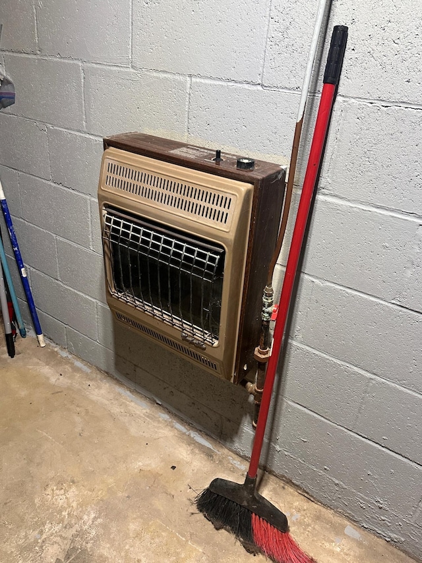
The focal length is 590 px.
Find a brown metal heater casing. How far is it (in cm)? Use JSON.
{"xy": [189, 241], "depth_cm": 140.4}
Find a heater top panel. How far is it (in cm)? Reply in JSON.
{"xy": [194, 156], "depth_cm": 143.3}
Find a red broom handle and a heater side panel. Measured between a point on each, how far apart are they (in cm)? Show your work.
Red broom handle: pixel (301, 230), depth ≈ 132.3 cm
Heater side panel: pixel (257, 266), depth ≈ 143.1 cm
Offset in the image plane ≈ 11.9 cm
Depth offset = 143.1 - 132.3 = 10.8 cm
Total distance = √(offset in the image plane² + depth offset²) = √(11.9² + 10.8²) = 16.1 cm
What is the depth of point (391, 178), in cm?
128.7
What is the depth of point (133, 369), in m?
2.035
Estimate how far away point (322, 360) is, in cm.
153.9
